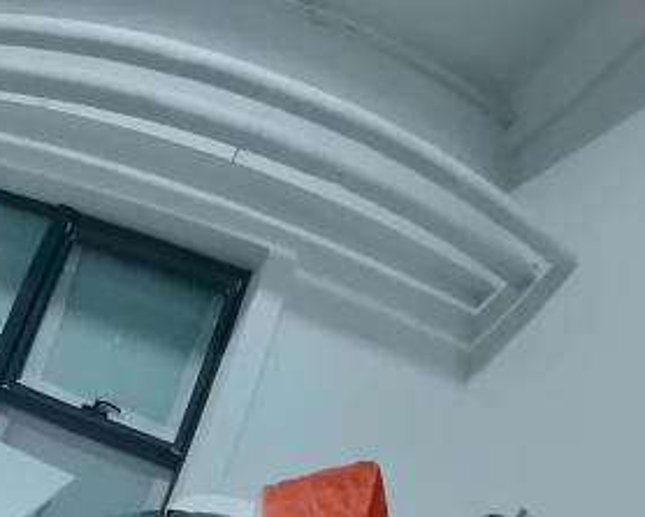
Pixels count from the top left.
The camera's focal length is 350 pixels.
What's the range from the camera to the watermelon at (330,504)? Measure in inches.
The distance between the lens and the watermelon at (330,504) is 5.8 in.

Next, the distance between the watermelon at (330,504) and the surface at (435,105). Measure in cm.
As the crow flies, the watermelon at (330,504) to the surface at (435,105) is 218.9 cm.

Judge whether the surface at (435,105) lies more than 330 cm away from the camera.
No

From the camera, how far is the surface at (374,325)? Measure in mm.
Looking through the camera, the surface at (374,325) is about 1489 mm away.

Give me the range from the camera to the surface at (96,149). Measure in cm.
The surface at (96,149) appears at a camera distance of 122.2 cm.

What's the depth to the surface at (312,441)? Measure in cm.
From where the picture was taken, the surface at (312,441) is about 122.0 cm away.

